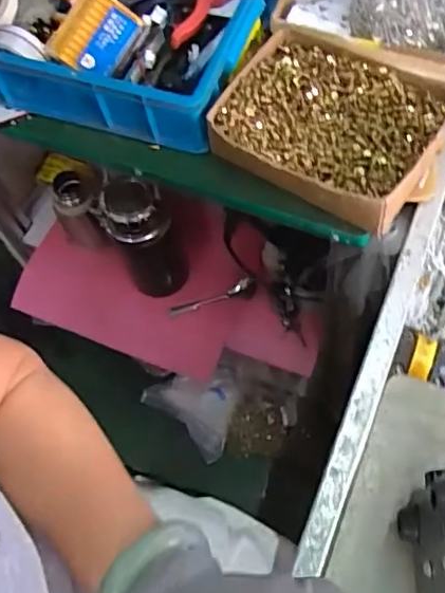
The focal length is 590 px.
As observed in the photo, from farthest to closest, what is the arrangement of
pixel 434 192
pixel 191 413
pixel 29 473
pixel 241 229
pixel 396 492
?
pixel 191 413 > pixel 241 229 > pixel 434 192 > pixel 396 492 > pixel 29 473

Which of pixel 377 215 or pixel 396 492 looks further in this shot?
pixel 377 215

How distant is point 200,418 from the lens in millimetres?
1254

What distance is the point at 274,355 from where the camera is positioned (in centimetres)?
96.6

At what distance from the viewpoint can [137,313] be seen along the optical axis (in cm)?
104.4

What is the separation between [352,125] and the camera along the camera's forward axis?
23.76 inches

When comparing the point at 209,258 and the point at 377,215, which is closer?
the point at 377,215

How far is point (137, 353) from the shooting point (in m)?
1.036

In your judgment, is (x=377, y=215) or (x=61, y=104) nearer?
(x=377, y=215)

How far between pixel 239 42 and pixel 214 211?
338 mm

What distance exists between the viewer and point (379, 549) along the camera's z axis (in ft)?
1.499

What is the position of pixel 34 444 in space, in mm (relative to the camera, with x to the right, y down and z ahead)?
(-114, 89, 374)

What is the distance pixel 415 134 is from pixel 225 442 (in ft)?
2.667

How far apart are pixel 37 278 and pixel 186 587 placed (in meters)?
0.890

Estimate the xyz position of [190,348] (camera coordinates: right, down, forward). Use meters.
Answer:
(-0.053, 0.085, 1.016)

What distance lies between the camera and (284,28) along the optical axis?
637 millimetres

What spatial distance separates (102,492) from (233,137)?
0.358 metres

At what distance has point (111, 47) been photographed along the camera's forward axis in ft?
2.031

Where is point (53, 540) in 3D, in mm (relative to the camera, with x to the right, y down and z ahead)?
(-99, 143, 368)

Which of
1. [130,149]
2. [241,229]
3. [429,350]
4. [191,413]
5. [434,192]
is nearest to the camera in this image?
[429,350]

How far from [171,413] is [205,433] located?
8.2cm

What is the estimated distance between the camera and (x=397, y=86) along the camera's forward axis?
591mm

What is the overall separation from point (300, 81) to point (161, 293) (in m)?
0.487
